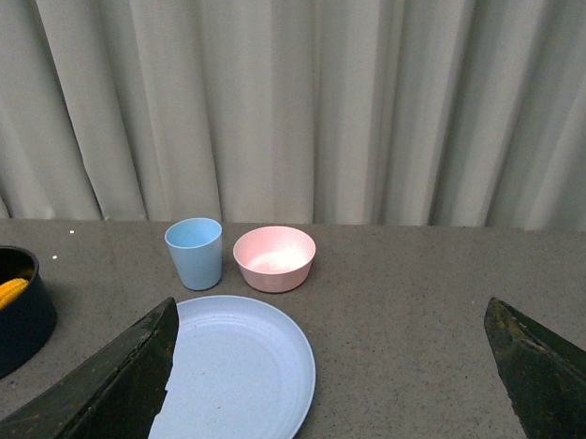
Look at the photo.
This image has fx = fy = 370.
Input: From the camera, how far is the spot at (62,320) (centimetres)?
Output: Around 48.5 cm
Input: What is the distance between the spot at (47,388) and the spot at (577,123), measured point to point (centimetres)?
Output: Around 79.7 cm
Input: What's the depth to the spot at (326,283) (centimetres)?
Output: Around 54.6 cm
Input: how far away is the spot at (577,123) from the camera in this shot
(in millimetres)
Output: Around 569 mm
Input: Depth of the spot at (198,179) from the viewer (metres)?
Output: Around 0.655 m
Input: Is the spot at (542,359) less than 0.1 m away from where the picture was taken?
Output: Yes
